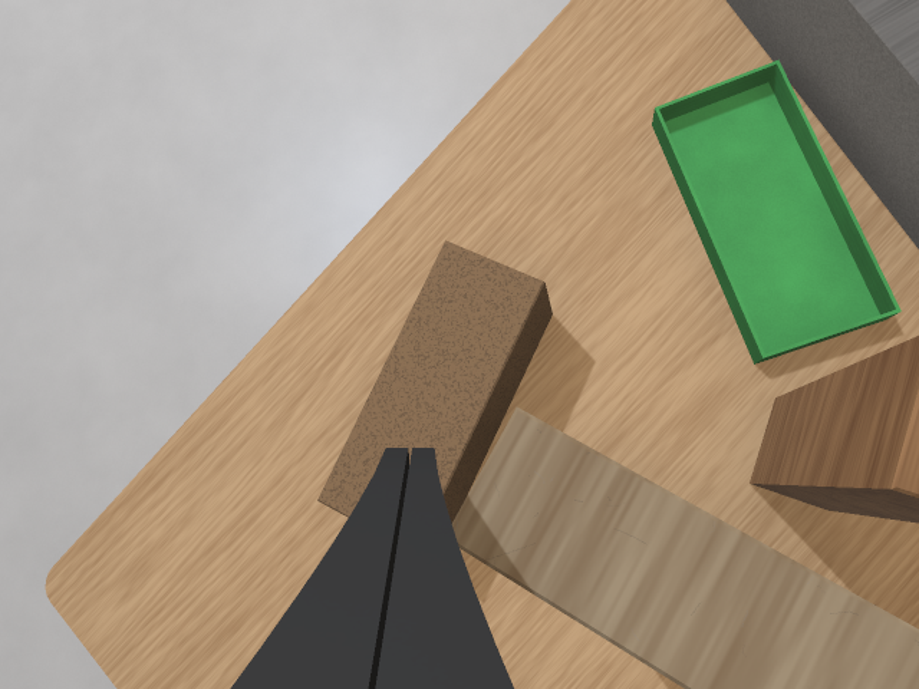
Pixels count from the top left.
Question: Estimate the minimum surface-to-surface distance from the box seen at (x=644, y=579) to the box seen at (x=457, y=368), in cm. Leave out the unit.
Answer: 2.9

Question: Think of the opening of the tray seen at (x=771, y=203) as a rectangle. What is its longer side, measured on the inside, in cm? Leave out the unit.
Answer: 12.7

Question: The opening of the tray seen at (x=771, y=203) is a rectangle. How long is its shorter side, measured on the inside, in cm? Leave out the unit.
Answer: 5.7

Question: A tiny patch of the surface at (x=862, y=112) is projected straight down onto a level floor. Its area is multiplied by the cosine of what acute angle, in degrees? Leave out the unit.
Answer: 90

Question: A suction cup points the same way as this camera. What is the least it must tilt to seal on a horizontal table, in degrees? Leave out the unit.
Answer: 15

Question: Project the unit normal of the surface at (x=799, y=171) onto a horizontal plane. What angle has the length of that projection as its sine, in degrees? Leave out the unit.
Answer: 0

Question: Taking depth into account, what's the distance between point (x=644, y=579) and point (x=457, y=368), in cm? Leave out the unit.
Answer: 17.1

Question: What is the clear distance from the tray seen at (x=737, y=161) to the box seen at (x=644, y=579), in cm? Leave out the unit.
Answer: 7.8

